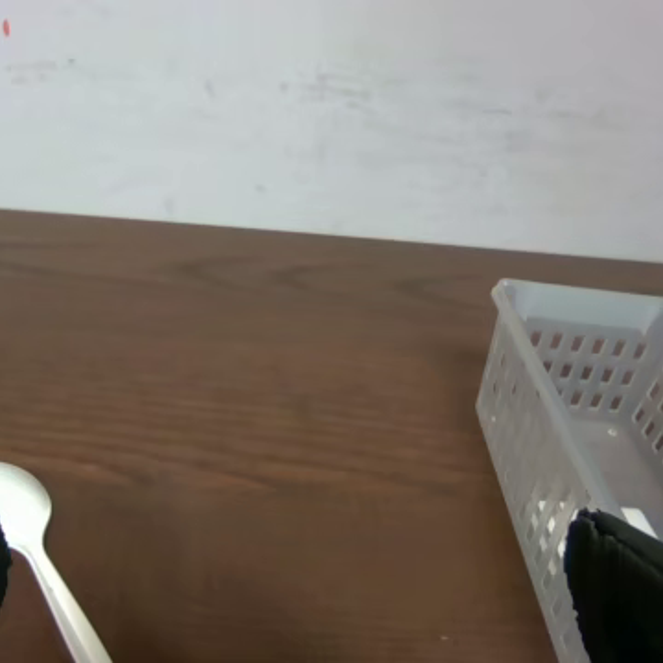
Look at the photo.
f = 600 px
Give me the side offset to the spoon seen at 4,490, measured from the fingertips. No need to be exact. Answer: Looks like 14 centimeters to the left.
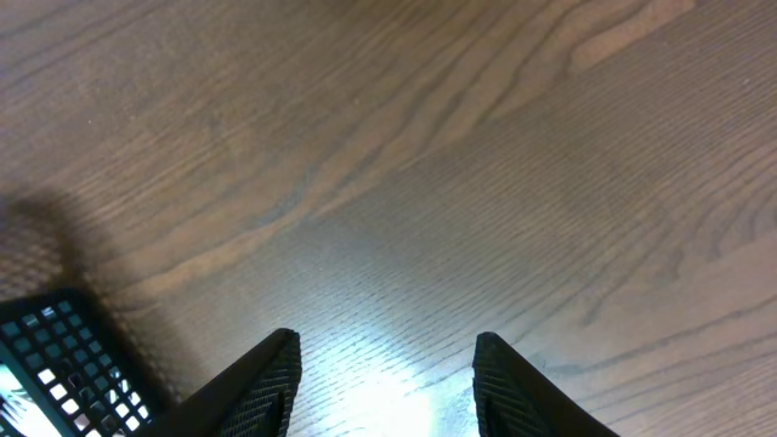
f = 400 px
Give me the side offset to the black basket seen at 66,356, measured from the fingertips. No need to be exact. Answer: Looks like 22 centimeters to the left.
